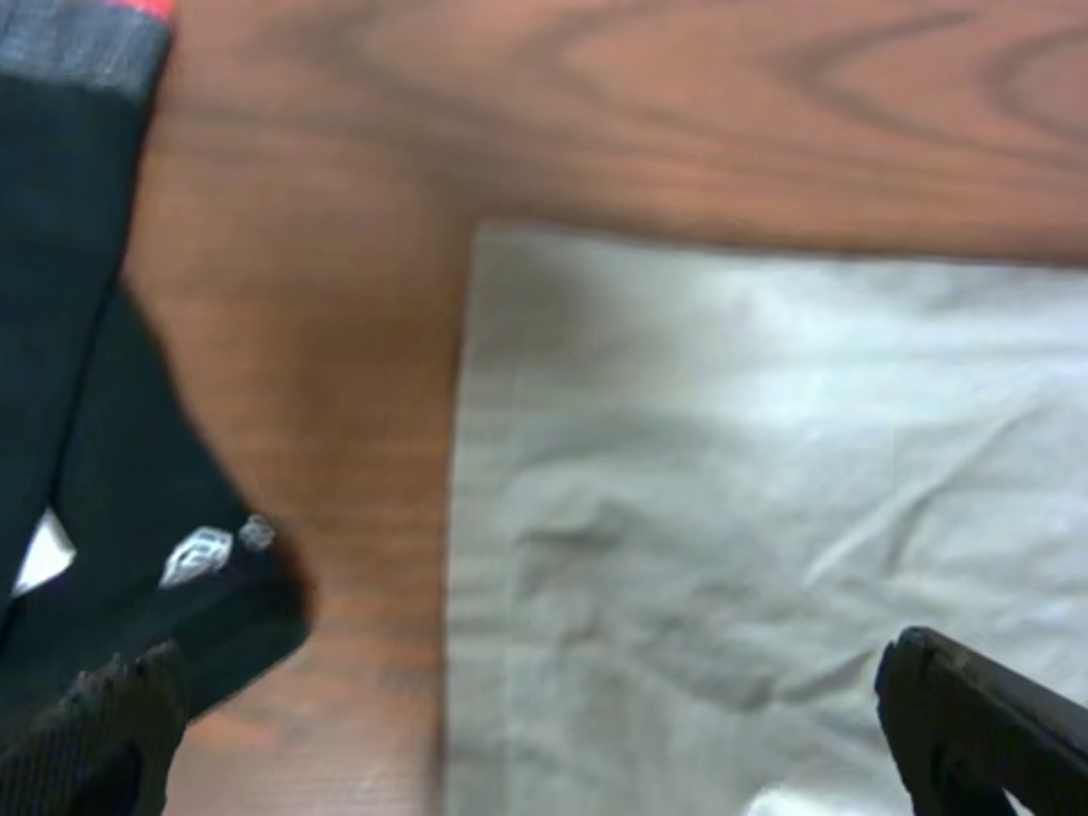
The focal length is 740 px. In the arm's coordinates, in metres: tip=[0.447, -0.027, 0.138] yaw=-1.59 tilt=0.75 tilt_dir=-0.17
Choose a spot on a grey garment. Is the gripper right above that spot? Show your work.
Grey garment: pixel (805, 454)
Where the gripper would land: (466, 641)
Error right in the image ≈ 0.120 m
Error up in the image ≈ 0.065 m
Image right, in the arm's axes = (cos(yaw), sin(yaw)) = (cos(-1.59), sin(-1.59)) = (-0.019, -1.000)
Image up, in the arm's axes = (-sin(yaw), cos(yaw)) = (1.000, -0.019)
Move = error right · image right + error up · image up = 0.120 · (-0.019, -1.000) + 0.065 · (1.000, -0.019) = (0.063, -0.121) m
Target = tip + move = (0.447, -0.027) + (0.063, -0.121) = (0.510, -0.148) m
Length of the move = √(0.063² + (-0.121)²) = 0.136 m
Lined up (within 0.02 m)? 0.136 ≥ 0.02, so no
